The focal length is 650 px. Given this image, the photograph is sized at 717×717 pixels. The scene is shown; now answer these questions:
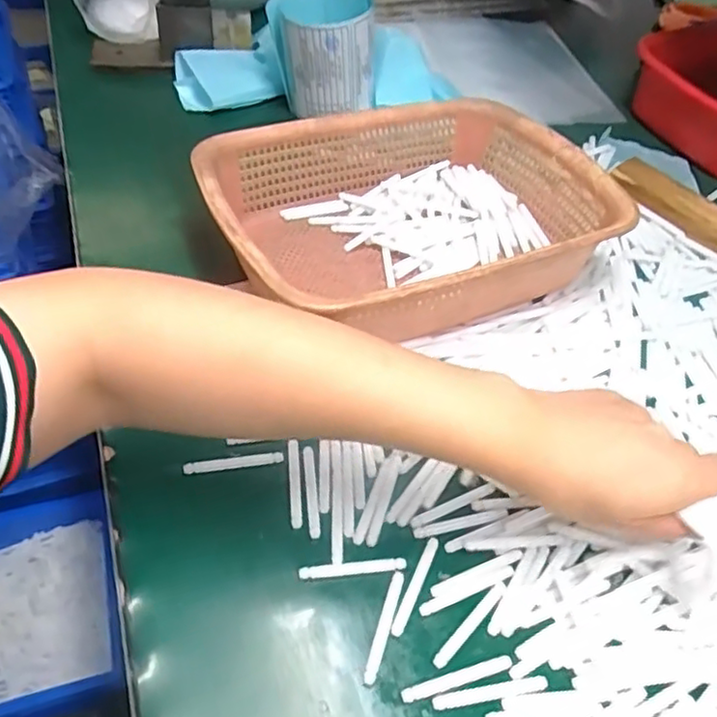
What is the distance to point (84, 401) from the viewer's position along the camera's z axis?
26.6 cm

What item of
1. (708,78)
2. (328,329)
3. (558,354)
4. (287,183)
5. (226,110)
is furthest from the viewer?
(708,78)

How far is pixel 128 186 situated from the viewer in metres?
0.68

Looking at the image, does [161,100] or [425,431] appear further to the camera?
[161,100]

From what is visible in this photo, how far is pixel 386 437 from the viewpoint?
0.29 m

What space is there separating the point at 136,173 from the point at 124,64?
123mm

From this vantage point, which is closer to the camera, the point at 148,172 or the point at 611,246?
the point at 611,246

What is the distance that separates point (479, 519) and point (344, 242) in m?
0.25

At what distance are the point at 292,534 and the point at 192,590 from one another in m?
0.06

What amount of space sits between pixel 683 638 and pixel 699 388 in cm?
18.4

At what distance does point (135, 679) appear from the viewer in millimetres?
308

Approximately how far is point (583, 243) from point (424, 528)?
0.21 m

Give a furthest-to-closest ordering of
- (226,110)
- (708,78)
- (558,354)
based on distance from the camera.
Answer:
(708,78)
(226,110)
(558,354)

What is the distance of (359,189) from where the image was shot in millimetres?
565

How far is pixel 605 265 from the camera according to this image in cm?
53.1

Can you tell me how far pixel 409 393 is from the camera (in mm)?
280

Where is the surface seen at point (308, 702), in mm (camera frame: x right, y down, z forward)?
(-24, 164, 310)

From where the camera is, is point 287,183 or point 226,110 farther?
point 226,110

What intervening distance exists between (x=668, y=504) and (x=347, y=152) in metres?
0.37

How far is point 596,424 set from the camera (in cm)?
30.1

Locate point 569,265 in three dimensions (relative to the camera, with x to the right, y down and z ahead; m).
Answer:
(0.149, -0.066, 0.458)

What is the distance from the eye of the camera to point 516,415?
294mm

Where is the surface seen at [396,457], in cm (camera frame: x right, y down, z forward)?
(2.4, 6.1, 40.0)
